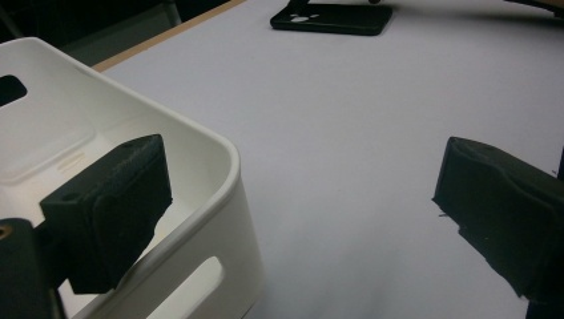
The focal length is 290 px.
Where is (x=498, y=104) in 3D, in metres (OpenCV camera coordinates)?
(0.187, -0.048, 0.247)

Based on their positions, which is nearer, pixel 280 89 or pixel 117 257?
pixel 117 257

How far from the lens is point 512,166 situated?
0.07 meters

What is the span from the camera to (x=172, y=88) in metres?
0.34

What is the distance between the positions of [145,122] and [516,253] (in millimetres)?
161

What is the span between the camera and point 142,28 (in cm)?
164.9

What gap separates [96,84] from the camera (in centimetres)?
17.5

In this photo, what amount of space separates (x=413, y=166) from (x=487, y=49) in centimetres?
21.0

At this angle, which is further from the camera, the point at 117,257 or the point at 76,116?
the point at 76,116

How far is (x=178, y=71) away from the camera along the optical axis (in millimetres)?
380

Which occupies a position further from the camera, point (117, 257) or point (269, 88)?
point (269, 88)

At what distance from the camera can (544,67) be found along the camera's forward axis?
278 millimetres

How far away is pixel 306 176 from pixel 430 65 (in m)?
0.20

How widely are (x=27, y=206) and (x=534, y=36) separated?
52.7 centimetres

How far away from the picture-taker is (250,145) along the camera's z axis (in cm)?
25.1

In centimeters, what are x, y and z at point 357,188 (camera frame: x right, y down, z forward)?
(5.3, 2.0, 20.3)

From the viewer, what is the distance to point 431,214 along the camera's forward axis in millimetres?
180
